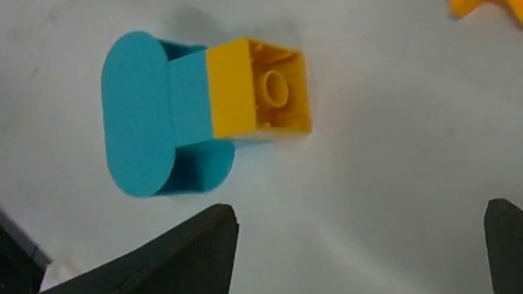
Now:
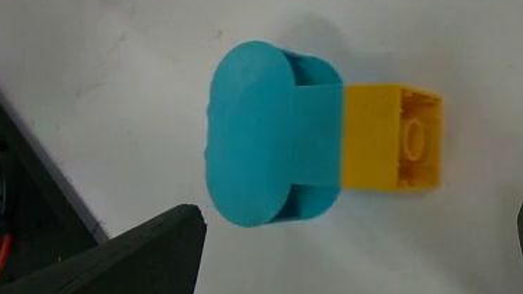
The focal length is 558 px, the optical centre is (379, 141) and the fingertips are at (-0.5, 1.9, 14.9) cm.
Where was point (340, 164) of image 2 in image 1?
[211, 119]
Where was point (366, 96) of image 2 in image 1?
[223, 54]
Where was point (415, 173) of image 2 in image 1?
[283, 120]
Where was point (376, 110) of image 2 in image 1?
[231, 64]
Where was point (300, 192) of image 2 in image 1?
[195, 161]
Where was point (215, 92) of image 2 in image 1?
[105, 85]
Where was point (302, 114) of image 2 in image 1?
[176, 83]
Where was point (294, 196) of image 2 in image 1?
[188, 164]
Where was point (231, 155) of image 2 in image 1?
[124, 137]
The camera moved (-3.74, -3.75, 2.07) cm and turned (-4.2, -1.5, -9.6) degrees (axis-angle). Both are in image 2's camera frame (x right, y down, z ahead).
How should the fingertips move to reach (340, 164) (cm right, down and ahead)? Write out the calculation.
Match in image 1: (211, 119)
Lens distortion: small
Corrected for the turn = (211, 119) rotated by (4.2, 1.5, 9.6) degrees = (235, 52)
Parallax in y = 52 − 164 = -112 px
Pixels from centre = 52 − 141 = -89 px
Depth = (focal length × move down − pixels from centre × move ahead) / parallax = (558 × (-3.75) − (-89) × 2.07) / (-112) = (-2092.5 − (-184.23)) / (-112) = -1908.27 / (-112) = 17.0 cm
Right of the camera = (x − centre x) × depth / focal length = (340 − 379) × 17.0 / 558 = -1.2 cm
Down from the camera = (y − centre y) × depth / focal length = (164 − 141) × 17.0 / 558 = 0.7 cm
Offset = (right, down, depth) − fingertips = (-1.2, 0.7, 17.0) − (-0.5, 1.9, 14.9) = (-0.7, -1.2, 2.1) cm
If I closed now, would that point be between the fingertips? no
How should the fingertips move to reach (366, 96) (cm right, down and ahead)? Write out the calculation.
Match in image 1: (223, 54)
Lens distortion: small
Corrected for the turn = (223, 54) rotated by (4.2, 1.5, 9.6) degrees = (256, -12)
Parallax in x = 256 − 366 = -110 px
Pixels from centre = 256 − 379 = -123 px
Depth = (focal length × move right − pixels from centre × move ahead) / parallax = (558 × (-3.74) − (-123) × 2.07) / (-110) = (-2086.92 − (-254.61)) / (-110) = -1832.31 / (-110) = 16.7 cm
Right of the camera = (x − centre x) × depth / focal length = (366 − 379) × 16.7 / 558 = -0.4 cm
Down from the camera = (y − centre y) × depth / focal length = (96 − 141) × 16.7 / 558 = -1.3 cm
Offset = (right, down, depth) − fingertips = (-0.4, -1.3, 16.7) − (-0.5, 1.9, 14.9) = (0.1, -3.2, 1.8) cm
If I closed now, would that point be between the fingertips? no
